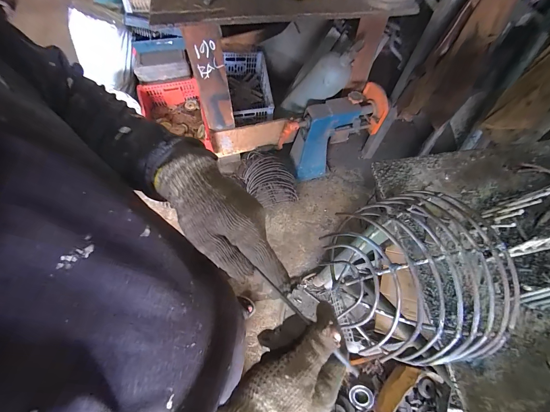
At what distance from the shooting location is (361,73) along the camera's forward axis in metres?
1.20

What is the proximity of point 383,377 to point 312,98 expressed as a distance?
3.919 feet

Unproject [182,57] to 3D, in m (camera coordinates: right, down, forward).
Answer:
(-0.473, -0.762, 1.386)

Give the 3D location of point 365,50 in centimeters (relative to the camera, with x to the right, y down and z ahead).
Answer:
(36.3, -62.0, 107.1)

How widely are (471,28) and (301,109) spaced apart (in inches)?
27.25

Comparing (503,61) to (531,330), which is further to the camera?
(503,61)

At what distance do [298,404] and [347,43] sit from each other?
1228mm

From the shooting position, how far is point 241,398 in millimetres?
238

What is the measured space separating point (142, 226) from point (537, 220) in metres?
0.60

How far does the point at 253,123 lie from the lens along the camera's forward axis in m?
1.38

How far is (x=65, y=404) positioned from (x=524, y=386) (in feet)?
1.64

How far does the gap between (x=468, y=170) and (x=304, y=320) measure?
16.66 inches

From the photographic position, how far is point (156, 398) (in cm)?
21.5

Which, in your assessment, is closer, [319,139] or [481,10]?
[481,10]

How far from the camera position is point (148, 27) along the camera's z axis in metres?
1.31

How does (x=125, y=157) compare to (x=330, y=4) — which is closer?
(x=125, y=157)

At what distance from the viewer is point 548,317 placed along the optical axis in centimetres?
38.5

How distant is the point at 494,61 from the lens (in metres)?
1.06

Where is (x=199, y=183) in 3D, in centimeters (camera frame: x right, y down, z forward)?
(-7.9, -2.3, 28.1)

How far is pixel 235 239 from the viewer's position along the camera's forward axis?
276mm

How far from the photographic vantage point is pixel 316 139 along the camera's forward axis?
1311mm

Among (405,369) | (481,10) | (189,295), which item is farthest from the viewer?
(405,369)

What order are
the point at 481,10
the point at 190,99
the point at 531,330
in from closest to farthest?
the point at 531,330 → the point at 481,10 → the point at 190,99
